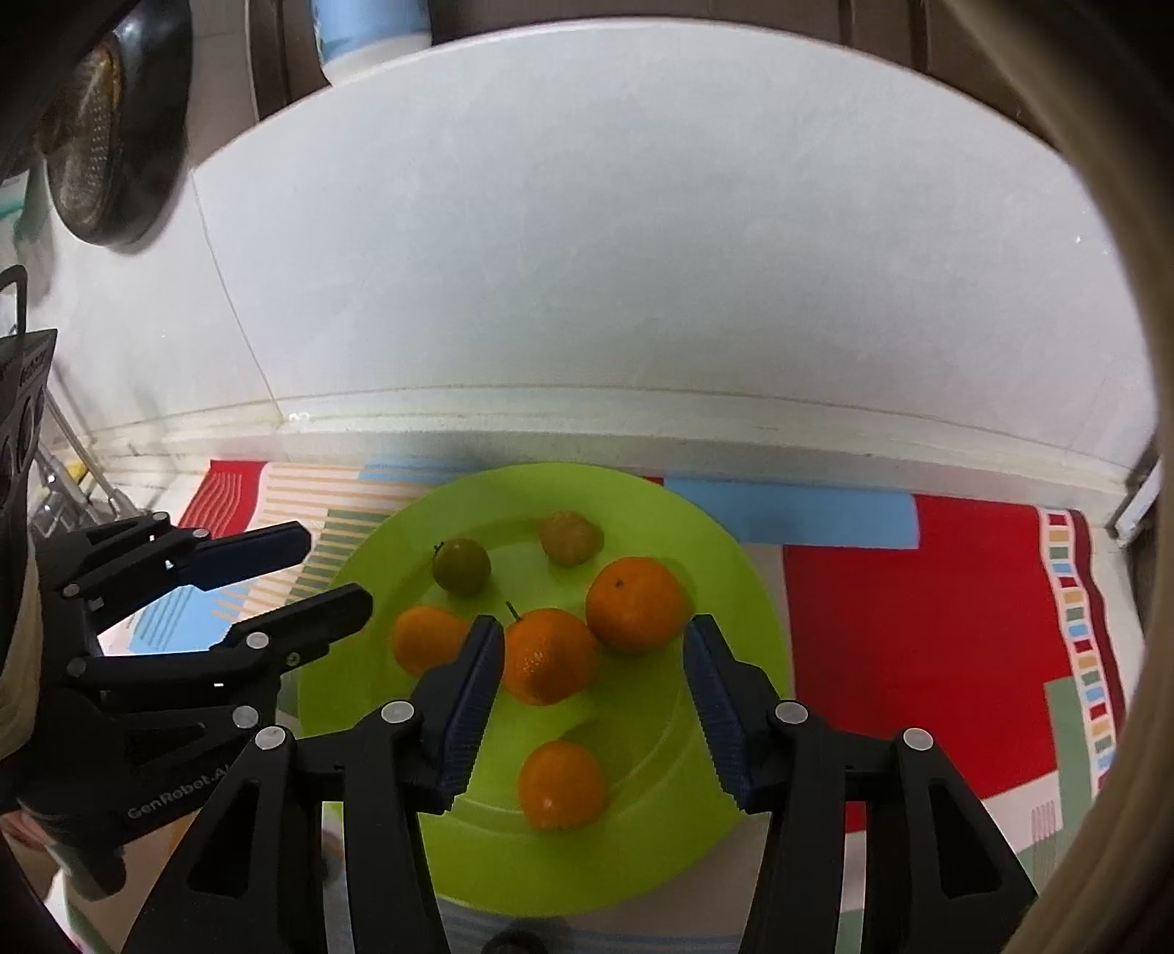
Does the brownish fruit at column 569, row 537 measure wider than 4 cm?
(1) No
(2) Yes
(1) No
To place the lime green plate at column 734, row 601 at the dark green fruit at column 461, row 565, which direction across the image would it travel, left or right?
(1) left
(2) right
(1) left
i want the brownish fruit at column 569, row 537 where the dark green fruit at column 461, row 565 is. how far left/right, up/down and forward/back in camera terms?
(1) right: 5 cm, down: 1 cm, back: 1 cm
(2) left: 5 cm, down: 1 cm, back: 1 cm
(2) left: 5 cm, down: 1 cm, back: 1 cm
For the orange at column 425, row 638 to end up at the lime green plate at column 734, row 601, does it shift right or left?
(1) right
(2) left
(1) right
